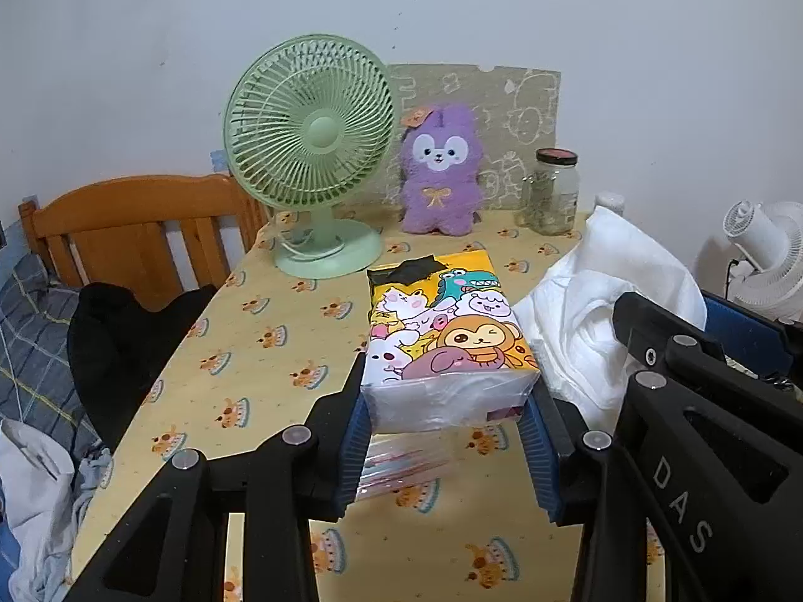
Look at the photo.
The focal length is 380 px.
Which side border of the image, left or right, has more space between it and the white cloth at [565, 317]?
left
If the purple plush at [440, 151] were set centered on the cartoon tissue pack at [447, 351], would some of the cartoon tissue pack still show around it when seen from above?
no
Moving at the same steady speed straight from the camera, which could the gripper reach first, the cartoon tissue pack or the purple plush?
the cartoon tissue pack
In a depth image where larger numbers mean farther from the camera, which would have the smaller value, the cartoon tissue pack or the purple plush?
the cartoon tissue pack
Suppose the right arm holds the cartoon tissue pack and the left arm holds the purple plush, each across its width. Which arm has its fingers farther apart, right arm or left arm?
left arm
